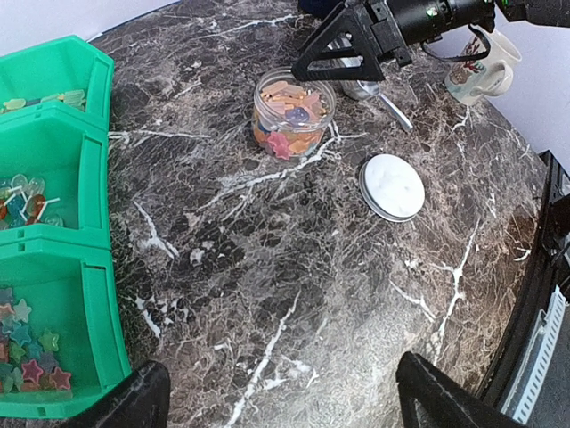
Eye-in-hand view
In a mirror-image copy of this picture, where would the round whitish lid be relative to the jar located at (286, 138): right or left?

left

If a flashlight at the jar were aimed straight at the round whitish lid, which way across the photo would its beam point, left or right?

right

